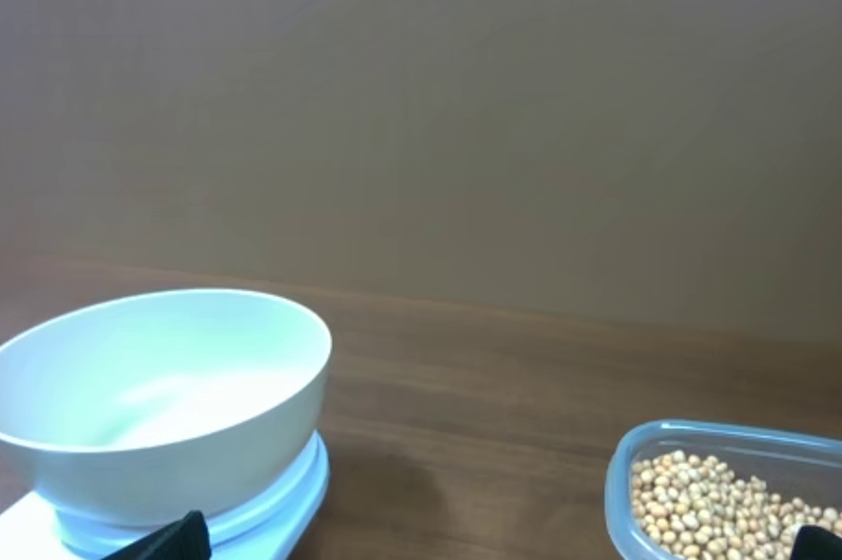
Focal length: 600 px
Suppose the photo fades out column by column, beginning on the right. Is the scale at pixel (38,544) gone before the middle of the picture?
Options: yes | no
no
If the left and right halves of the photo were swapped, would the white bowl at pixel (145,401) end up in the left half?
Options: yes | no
no
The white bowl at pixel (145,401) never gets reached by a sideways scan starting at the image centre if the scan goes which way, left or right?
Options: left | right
right
